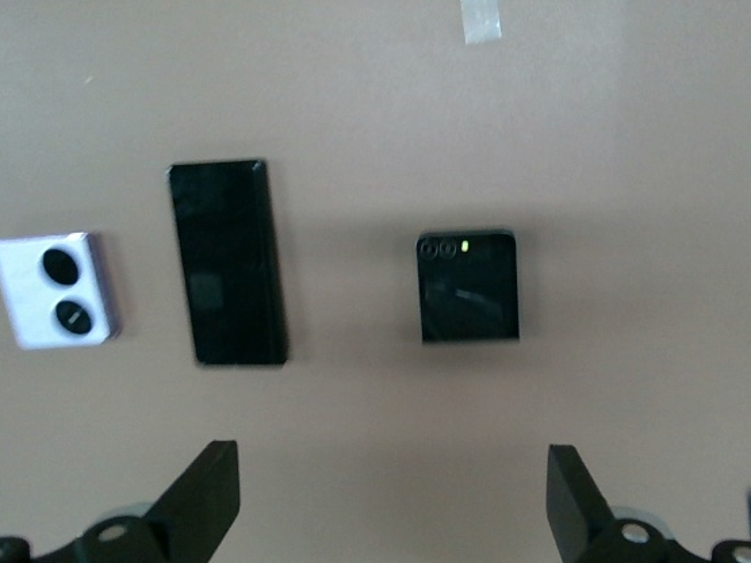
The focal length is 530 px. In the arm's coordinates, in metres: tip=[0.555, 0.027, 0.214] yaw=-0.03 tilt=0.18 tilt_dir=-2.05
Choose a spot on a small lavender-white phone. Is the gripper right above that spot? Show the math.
Small lavender-white phone: at (56, 291)
Going straight down, the gripper lands at: (436, 270)
Offset right in the image: about -0.287 m
Offset up in the image: about -0.016 m
Image right, in the arm's axes = (cos(yaw), sin(yaw)) = (cos(-0.03), sin(-0.03)) = (1.000, -0.030)
Image up, in the arm's axes = (-sin(yaw), cos(yaw)) = (0.030, 1.000)
Move = offset right * image right + offset up * image up = -0.287 * (1.000, -0.030) + (-0.016) * (0.030, 1.000) = (-0.287, -0.007) m
Target = tip + move = (0.555, 0.027) + (-0.287, -0.007) = (0.268, 0.020) m
Length of the move = sqrt((-0.287)^2 + (-0.007)^2) = 0.287 m
Lined up (within 0.02 m)? 0.287 >= 0.02, so no
